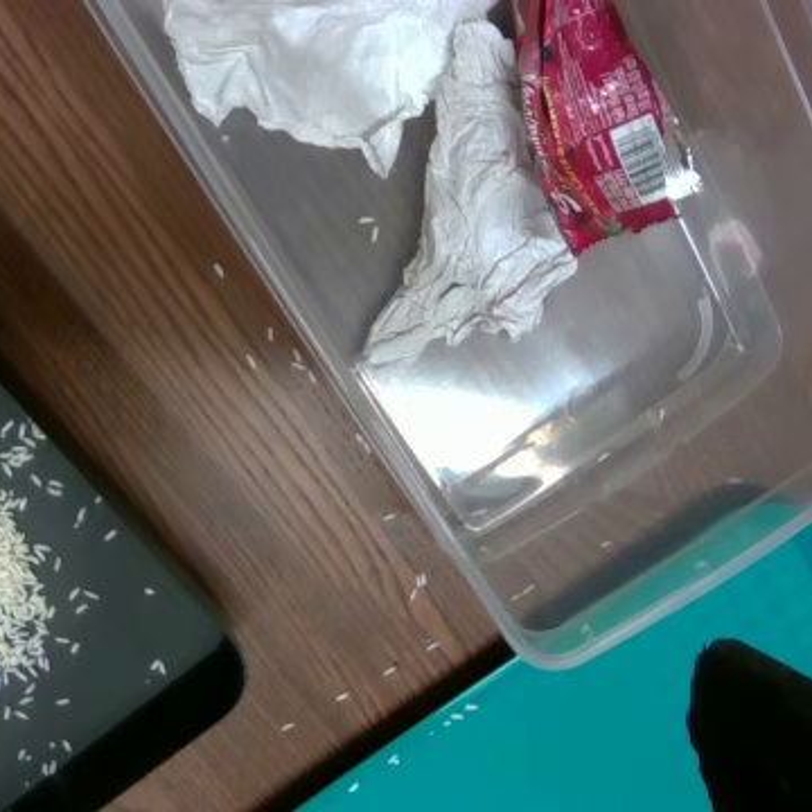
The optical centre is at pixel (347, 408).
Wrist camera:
Quick one: the red wrapper relative to the gripper fingertips, in meters, axes x right, y down, z forward?
(0.097, -0.148, 0.185)
